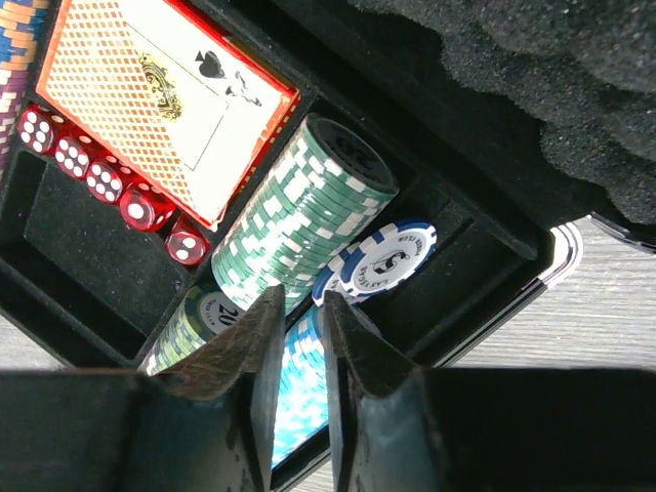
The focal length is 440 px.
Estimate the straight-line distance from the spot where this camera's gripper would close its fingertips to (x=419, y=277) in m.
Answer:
0.05

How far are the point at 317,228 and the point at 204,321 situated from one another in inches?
2.85

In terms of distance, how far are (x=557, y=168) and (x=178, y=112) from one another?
4.95 inches

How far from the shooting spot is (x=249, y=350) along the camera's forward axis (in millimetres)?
92

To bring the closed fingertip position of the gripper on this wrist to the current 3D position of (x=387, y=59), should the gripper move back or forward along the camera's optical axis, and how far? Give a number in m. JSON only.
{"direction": "back", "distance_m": 0.025}

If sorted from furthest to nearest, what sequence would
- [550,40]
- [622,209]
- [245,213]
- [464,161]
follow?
1. [245,213]
2. [464,161]
3. [622,209]
4. [550,40]

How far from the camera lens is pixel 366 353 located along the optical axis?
0.293 ft

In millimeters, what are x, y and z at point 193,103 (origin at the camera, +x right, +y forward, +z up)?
(-49, 157, 51)

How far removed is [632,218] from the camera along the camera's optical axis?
0.356 feet

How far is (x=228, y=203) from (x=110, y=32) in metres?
0.07

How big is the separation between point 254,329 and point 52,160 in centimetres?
14.6

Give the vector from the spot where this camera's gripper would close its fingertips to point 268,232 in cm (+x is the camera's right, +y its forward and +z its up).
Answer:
(-1.1, -0.1, 2.2)

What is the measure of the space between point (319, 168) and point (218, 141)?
4.8cm

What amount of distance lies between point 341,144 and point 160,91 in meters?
0.07

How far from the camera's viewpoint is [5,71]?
16.6cm

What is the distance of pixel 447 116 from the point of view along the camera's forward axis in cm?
12.7

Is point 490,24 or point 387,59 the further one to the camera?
point 387,59

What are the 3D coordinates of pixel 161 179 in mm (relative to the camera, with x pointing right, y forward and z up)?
(-67, 174, 26)

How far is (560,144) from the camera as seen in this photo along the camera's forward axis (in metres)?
0.12

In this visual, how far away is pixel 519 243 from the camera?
0.437ft

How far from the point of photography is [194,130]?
162 millimetres

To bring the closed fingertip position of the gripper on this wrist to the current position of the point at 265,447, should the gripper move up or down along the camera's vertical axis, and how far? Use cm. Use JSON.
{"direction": "down", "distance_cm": 3.8}

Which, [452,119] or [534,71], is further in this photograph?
[452,119]

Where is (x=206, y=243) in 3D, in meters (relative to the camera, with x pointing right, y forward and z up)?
(-0.051, 0.184, 0.001)

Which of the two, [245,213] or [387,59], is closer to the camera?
[387,59]

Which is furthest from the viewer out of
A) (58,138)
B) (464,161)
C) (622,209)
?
(58,138)

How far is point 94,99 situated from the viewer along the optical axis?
0.17m
